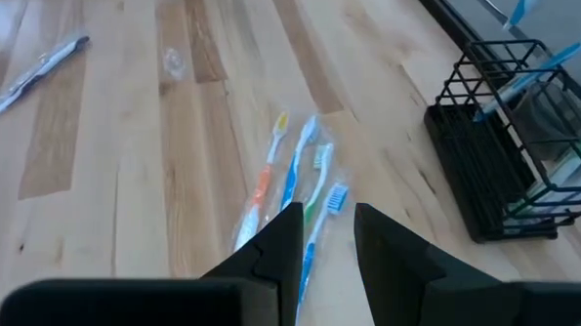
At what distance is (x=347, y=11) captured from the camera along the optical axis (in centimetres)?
47.2

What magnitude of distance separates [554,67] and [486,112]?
0.07 m

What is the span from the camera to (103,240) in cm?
28.1

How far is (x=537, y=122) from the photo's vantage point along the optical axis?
0.26 meters

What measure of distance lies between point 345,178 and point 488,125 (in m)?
0.17

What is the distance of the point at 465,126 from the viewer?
334 mm

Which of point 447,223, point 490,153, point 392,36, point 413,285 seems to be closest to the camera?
point 413,285

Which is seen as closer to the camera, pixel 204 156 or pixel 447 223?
pixel 447 223

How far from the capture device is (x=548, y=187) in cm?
20.5

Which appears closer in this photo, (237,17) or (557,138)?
(557,138)

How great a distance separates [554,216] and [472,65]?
240 mm

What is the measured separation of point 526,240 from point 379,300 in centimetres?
28.3

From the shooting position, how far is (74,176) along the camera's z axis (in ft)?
1.04

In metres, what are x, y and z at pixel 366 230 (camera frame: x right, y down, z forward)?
(0.021, 0.019, 0.087)

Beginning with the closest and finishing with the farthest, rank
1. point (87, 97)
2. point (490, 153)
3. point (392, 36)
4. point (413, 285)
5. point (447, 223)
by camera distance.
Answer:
1. point (413, 285)
2. point (447, 223)
3. point (490, 153)
4. point (87, 97)
5. point (392, 36)

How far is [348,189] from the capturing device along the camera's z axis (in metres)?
0.31

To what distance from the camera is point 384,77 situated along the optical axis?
39.7 centimetres

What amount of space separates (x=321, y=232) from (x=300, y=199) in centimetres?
3.8

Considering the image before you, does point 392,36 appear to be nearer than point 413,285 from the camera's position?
No

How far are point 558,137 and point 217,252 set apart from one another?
0.30 metres

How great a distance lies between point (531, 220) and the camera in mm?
264

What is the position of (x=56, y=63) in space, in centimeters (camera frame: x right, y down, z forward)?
(-28.9, -12.2, 39.6)

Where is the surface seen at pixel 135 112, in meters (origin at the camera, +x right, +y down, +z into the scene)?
(-0.175, -0.057, 0.361)
